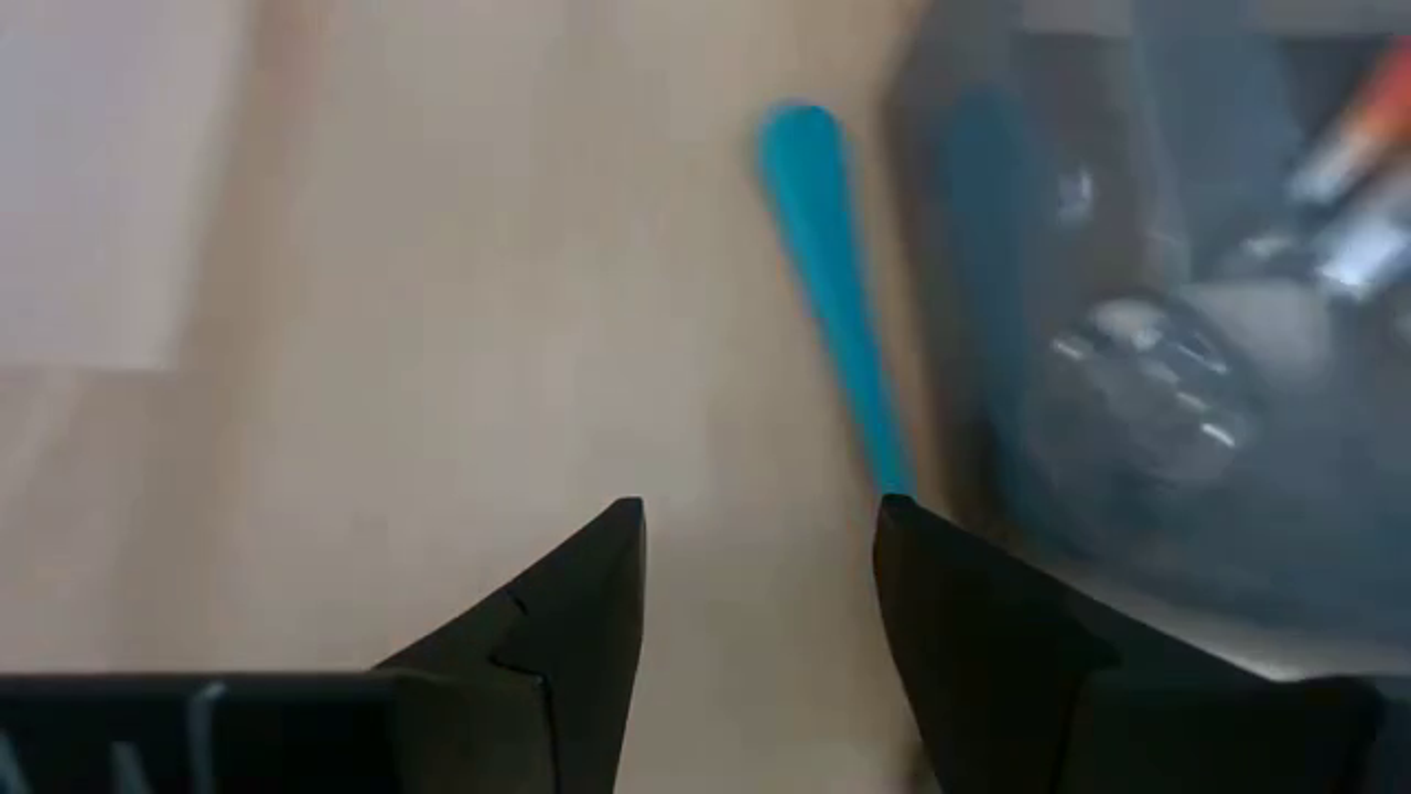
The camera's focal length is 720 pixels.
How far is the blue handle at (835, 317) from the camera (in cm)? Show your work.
True span ≈ 7.7 cm
Endpoints: (792, 103), (864, 460)
Span in pixels = √((864 − 792)² + (460 − 103)²) = 364 px
Depth = focal length × true span / span in pixels = 720 × 7.7 / 364 = 15.2 cm
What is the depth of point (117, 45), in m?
0.14
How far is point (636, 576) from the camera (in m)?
0.09
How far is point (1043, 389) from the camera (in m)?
0.13
